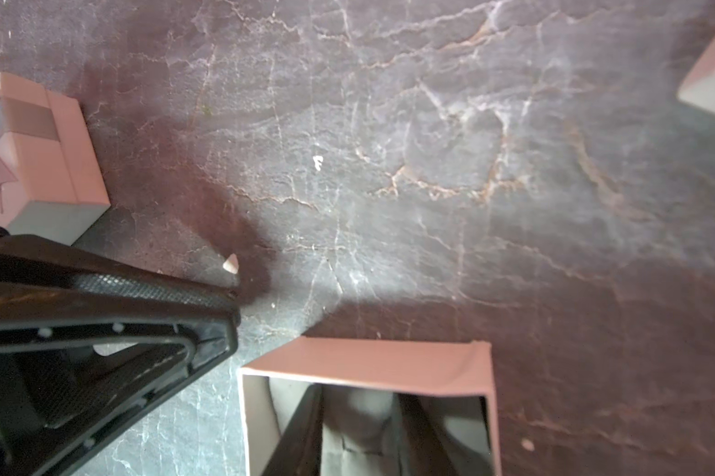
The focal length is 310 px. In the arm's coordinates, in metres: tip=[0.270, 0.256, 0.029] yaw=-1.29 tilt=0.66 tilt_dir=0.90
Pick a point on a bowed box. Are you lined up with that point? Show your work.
Bowed box: at (55, 199)
Where the gripper would land if lowered straight down: (376, 381)
Error right in the picture: about -0.156 m
Error up in the picture: about 0.066 m
Picture right, in the arm's axes = (cos(yaw), sin(yaw)) = (cos(-1.29), sin(-1.29)) = (0.277, -0.961)
Picture up, in the arm's axes = (-sin(yaw), cos(yaw)) = (0.961, 0.277)
Move = error right * picture right + error up * picture up = -0.156 * (0.277, -0.961) + 0.066 * (0.961, 0.277) = (0.020, 0.168) m
Goal = tip + move = (0.270, 0.256) + (0.020, 0.168) = (0.290, 0.424) m
Length of the move = sqrt(0.020^2 + 0.168^2) = 0.169 m
Lined up (within 0.02 m)? 0.169 >= 0.02, so no
